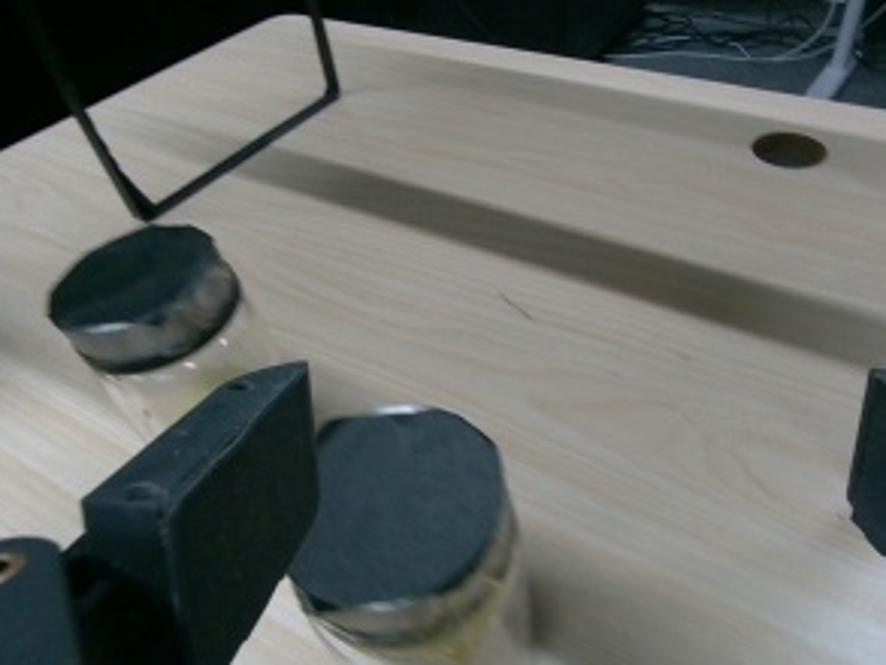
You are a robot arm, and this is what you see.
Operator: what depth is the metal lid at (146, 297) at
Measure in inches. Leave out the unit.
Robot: 8.0
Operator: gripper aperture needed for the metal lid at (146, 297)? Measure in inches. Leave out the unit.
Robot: 2.0
